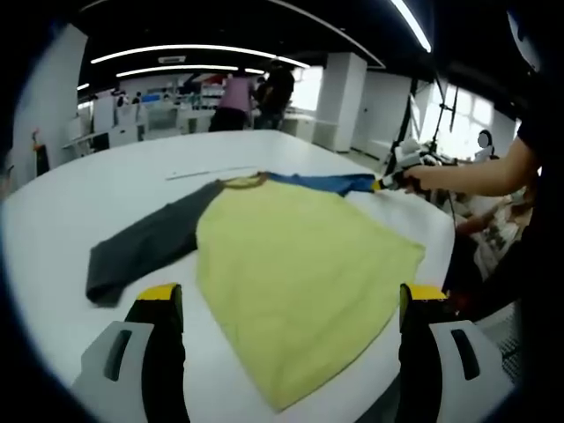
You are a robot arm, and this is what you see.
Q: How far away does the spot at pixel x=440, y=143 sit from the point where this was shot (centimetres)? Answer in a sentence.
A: From where the picture was taken, the spot at pixel x=440, y=143 is about 289.4 centimetres away.
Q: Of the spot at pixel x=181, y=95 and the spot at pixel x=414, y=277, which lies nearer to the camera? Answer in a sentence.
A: Comparing the spot at pixel x=181, y=95 and the spot at pixel x=414, y=277, the smaller distance from the camera belongs to the spot at pixel x=414, y=277.
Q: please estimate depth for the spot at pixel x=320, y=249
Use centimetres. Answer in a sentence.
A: The camera depth at the spot at pixel x=320, y=249 is 28.4 centimetres.
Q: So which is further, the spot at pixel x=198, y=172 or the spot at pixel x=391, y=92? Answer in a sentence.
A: Of the spot at pixel x=198, y=172 and the spot at pixel x=391, y=92, the more distant from the viewpoint is the spot at pixel x=391, y=92.
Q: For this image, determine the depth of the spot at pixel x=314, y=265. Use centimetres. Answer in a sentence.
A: Along the camera's viewing axis, the spot at pixel x=314, y=265 is 25.4 centimetres out.
